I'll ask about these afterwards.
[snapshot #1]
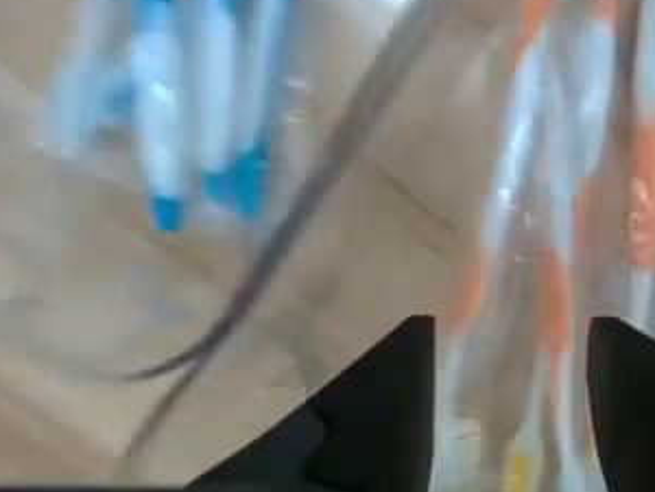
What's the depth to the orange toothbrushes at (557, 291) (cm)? That's 24.5 centimetres.
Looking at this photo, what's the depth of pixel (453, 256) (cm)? It's 25.1 centimetres away.
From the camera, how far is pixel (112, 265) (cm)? The camera is 27.3 centimetres from pixel (112, 265).
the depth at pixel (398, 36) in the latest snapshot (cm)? Maybe 24.3 centimetres.
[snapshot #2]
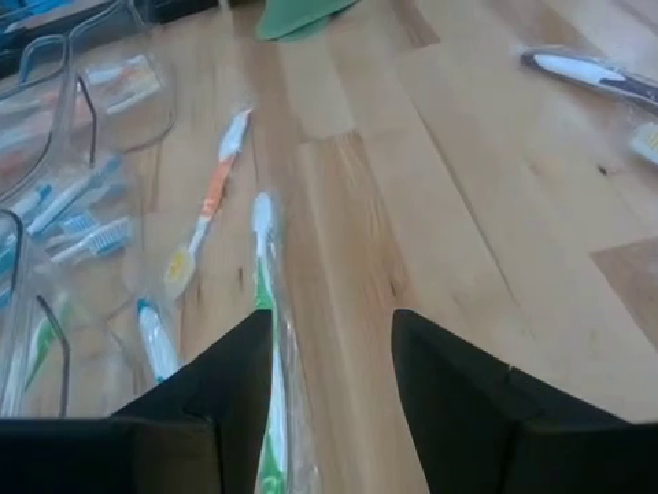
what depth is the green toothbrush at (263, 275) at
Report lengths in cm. The camera is 25.9 centimetres from the green toothbrush at (263, 275).
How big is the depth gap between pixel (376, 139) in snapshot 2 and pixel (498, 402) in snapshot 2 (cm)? Around 24.9 centimetres, I think.
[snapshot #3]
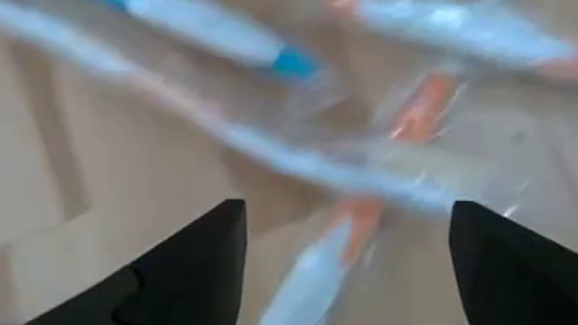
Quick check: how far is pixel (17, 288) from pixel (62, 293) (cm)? About 1.5 centimetres, straight-line.
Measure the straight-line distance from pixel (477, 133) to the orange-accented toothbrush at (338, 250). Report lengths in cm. Estimated: 5.2 centimetres.
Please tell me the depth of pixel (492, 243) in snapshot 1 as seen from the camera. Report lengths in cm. The camera is 24.8 centimetres from pixel (492, 243) in snapshot 1.
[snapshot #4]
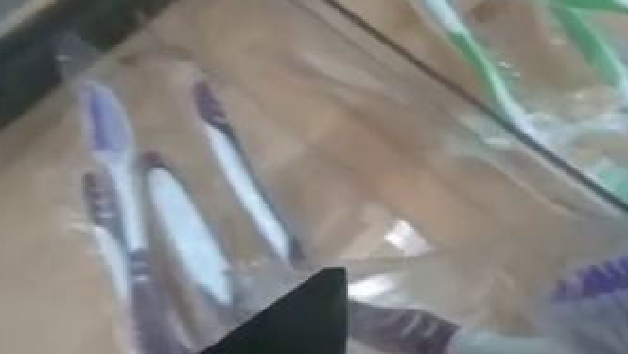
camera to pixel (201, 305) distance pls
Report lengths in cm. Roughly 22.4 centimetres.
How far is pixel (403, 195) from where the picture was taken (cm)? Depth: 23.8 centimetres.
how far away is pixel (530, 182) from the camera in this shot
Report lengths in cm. Its depth is about 23.2 centimetres.
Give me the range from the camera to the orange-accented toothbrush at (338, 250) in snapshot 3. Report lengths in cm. 15.1 centimetres or so.
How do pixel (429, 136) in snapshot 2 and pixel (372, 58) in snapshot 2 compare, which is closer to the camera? Closer: pixel (429, 136) in snapshot 2
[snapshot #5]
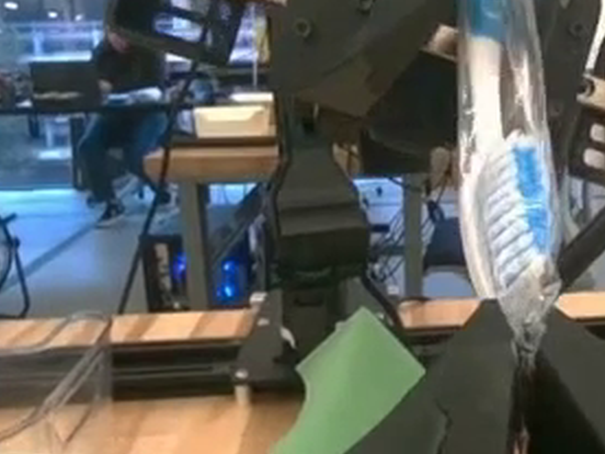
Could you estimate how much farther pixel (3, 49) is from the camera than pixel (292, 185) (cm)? Around 382.5 centimetres, I think.
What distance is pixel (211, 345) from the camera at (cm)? I'd estimate 65.7 centimetres.
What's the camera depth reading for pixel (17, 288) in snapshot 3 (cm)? Close to 16.2 centimetres.
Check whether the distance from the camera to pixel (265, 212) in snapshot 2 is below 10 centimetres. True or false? false
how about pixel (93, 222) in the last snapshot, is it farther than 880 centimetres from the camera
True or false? false
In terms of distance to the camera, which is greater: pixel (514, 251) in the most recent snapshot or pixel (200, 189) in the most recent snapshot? Looks like pixel (200, 189) in the most recent snapshot.
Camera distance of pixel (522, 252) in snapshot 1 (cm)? The depth is 24.6 centimetres.
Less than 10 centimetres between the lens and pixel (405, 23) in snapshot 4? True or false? false
